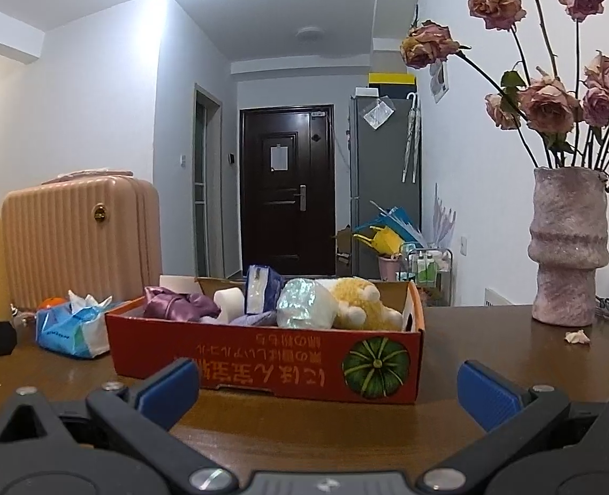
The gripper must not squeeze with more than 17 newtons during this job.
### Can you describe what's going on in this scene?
A cardboard box filled with assorted soft and wrapped items sits on a shiny brown table, with a suitcase on one side and a vase of dried-looking roses on the other. Behind it, a hallway leads to a closed front door, with a tall fridge-like cabinet nearby. Dark gripper parts with blue pads are visible at the bottom of the view.

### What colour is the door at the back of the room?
The door is dark brown.

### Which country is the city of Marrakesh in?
Marrakesh is in Morocco.

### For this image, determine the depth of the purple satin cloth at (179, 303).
Approx. 42.7 cm

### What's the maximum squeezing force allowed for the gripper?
17 newtons

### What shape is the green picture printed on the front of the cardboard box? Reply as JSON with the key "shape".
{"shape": "round"}

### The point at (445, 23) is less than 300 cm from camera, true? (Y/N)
Y

